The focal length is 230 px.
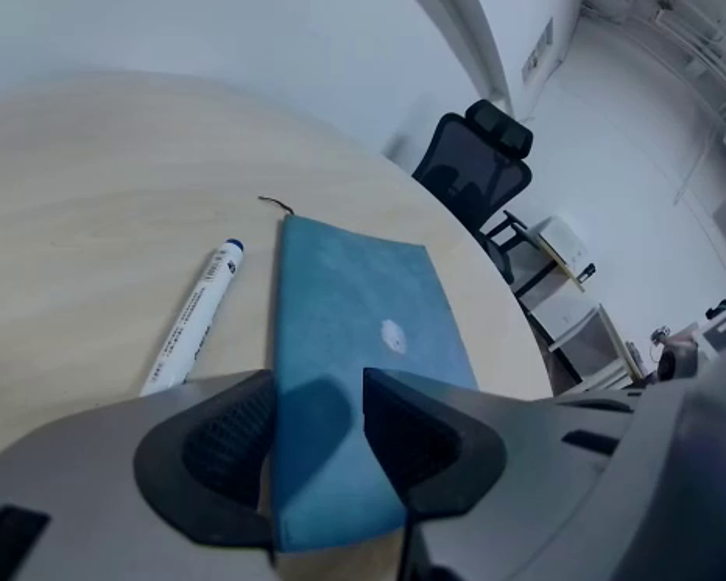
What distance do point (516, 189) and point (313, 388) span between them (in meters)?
1.43

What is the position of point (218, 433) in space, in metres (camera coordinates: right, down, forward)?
(-0.043, 0.047, 0.061)

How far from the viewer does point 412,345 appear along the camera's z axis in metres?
0.17

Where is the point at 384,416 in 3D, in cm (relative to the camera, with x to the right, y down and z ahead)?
(0.9, 5.1, 9.3)

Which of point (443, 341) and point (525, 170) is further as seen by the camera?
point (525, 170)

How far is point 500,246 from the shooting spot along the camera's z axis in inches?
64.36

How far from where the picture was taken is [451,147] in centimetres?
112.1

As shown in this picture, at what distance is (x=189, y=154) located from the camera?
183 millimetres

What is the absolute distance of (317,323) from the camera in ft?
0.46

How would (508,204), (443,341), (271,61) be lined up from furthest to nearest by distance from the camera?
(508,204) → (271,61) → (443,341)

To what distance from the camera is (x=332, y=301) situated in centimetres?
15.7

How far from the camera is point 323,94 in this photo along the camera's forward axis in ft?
2.33

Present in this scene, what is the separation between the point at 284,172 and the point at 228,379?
9.95 inches

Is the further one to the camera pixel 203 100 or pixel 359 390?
pixel 203 100

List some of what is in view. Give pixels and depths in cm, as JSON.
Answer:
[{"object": "notebook", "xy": [355, 306], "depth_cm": 16.4}, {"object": "marker", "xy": [190, 318], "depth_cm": 9.7}]

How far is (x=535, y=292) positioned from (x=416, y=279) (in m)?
3.06

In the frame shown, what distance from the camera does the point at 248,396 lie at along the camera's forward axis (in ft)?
0.25

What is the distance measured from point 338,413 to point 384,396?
0.123 feet
